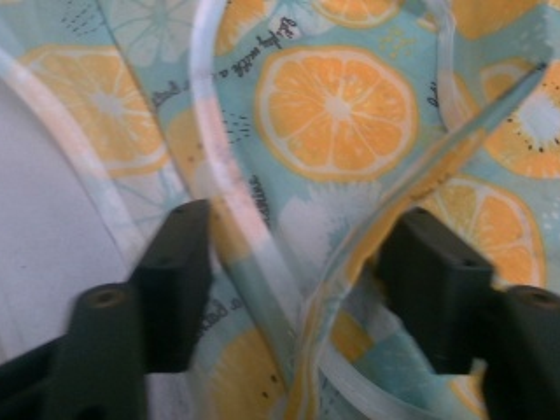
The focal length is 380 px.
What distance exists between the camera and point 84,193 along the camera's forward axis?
112mm

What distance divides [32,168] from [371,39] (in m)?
0.120

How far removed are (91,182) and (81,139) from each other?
0.051ft

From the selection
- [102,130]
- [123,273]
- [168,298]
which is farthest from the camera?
[102,130]

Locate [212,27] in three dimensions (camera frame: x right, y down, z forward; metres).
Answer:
(-0.024, -0.064, 0.132)

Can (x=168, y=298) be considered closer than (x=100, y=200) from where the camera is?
Yes

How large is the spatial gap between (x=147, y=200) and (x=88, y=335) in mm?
59

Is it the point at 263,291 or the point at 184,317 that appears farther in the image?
the point at 263,291

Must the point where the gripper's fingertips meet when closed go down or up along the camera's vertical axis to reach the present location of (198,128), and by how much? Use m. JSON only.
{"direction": "up", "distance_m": 0.032}

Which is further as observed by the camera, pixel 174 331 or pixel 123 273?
pixel 123 273

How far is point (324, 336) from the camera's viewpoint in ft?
0.266

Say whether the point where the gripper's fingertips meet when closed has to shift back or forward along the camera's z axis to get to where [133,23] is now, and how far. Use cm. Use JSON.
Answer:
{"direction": "forward", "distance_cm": 2.0}

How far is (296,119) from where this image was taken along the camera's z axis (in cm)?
12.2

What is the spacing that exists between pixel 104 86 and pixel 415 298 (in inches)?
4.48

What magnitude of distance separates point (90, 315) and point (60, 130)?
7.8 centimetres

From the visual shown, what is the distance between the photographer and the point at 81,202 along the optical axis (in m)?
0.111

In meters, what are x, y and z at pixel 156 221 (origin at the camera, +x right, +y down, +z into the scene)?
(-0.036, 0.003, 0.108)

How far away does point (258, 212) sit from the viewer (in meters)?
0.112

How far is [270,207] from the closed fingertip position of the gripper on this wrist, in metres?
0.010

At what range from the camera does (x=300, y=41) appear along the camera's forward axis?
0.131 metres

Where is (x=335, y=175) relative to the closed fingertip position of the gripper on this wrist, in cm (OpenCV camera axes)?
(1.3, -1.7, 0.4)

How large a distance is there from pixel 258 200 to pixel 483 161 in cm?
7.1

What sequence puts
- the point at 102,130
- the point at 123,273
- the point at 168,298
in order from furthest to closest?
the point at 102,130, the point at 123,273, the point at 168,298

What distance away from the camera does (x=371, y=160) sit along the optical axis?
0.389ft

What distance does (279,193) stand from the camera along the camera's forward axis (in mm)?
114

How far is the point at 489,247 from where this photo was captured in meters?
0.111

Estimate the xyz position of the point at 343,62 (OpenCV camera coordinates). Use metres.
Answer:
(0.021, -0.050, 0.130)
